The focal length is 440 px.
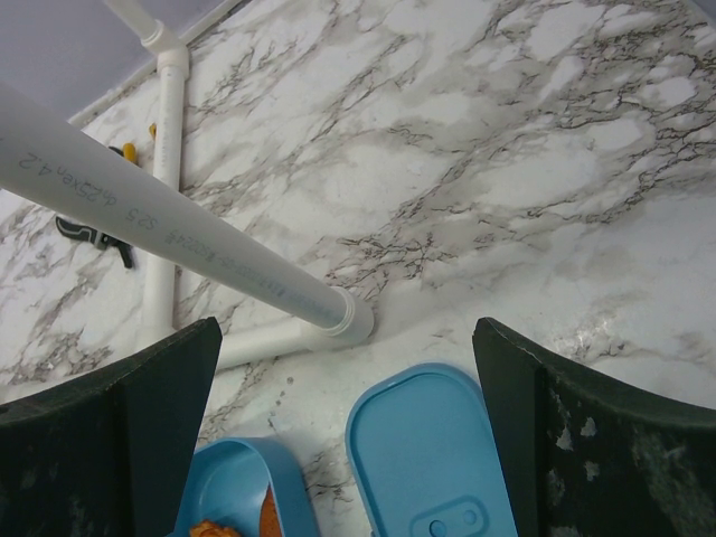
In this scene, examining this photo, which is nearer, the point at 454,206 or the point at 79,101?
the point at 454,206

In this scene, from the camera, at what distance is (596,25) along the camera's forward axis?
1.059 feet

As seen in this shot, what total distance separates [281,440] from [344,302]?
0.13 metres

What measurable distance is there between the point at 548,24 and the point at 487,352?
1.046 feet

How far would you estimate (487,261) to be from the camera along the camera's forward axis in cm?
30.4

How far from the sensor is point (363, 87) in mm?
396

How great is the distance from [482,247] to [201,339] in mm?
223

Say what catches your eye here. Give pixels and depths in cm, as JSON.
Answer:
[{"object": "blue lid", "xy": [430, 459], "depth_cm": 27.5}]

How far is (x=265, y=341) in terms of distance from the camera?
0.33 metres

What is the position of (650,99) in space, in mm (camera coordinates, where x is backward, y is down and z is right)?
(-291, -116, 194)

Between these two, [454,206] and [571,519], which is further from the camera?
[454,206]

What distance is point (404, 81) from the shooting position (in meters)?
0.38

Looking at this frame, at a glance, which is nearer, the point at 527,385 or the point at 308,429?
the point at 527,385

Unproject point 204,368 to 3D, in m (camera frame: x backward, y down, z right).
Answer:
(-0.136, 0.030, -0.049)

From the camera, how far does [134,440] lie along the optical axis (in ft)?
0.31

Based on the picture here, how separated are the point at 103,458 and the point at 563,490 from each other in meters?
0.09

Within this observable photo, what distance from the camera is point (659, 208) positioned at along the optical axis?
270 mm

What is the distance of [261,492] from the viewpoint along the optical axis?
313 millimetres
